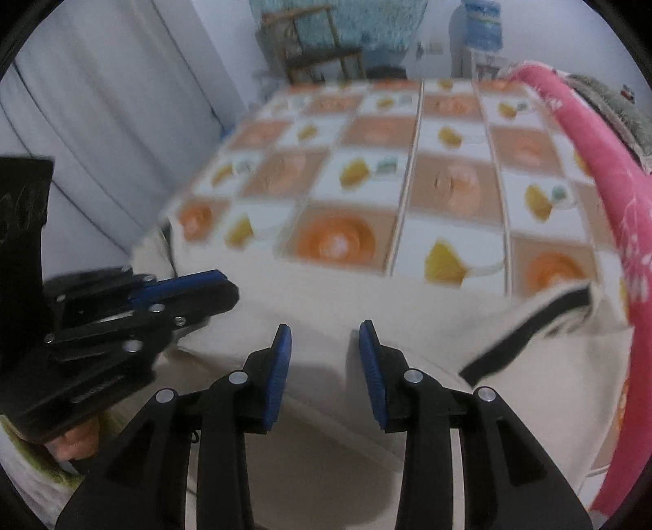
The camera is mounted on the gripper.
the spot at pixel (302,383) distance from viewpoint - 13.0cm
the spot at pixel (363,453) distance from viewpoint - 11.8cm
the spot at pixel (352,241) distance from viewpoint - 21.0cm
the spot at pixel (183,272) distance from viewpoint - 18.8cm
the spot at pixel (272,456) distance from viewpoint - 13.0cm
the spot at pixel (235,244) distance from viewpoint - 24.7cm
